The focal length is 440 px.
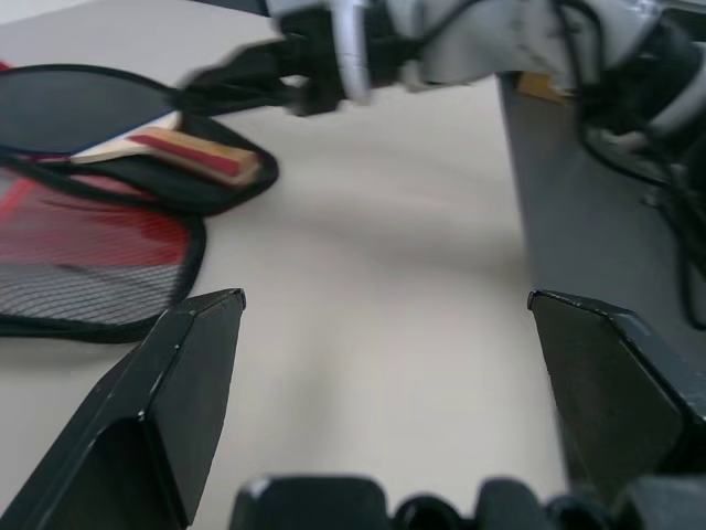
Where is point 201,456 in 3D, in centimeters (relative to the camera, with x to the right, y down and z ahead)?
(-2.6, 3.2, 7.3)

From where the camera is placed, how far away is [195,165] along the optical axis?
0.32m

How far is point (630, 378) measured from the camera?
67 millimetres

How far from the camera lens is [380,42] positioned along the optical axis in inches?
9.82

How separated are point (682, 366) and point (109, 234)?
0.29 m

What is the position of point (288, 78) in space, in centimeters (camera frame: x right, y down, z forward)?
(-4.2, -11.8, 27.2)

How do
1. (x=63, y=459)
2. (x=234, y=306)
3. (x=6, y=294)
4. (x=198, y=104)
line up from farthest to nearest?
(x=198, y=104)
(x=6, y=294)
(x=234, y=306)
(x=63, y=459)

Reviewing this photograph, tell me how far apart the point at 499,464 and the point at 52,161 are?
0.35m

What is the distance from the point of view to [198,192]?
0.30 m

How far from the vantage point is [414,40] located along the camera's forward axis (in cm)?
25.0

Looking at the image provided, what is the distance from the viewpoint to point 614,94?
23.8 cm

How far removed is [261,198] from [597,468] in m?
0.29

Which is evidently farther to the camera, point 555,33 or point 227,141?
point 227,141

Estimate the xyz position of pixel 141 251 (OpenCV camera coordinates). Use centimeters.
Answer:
(-13.0, -1.0, 26.6)

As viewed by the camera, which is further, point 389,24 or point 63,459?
point 389,24

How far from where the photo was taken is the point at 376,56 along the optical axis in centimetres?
25.4

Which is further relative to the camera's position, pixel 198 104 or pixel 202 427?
pixel 198 104

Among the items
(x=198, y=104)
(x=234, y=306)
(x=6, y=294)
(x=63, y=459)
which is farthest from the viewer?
(x=198, y=104)

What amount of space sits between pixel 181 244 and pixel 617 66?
0.27 meters

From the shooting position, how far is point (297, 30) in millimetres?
253

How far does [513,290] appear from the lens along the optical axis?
281mm

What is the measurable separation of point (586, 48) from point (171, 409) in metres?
0.26

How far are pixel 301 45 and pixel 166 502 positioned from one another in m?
0.25
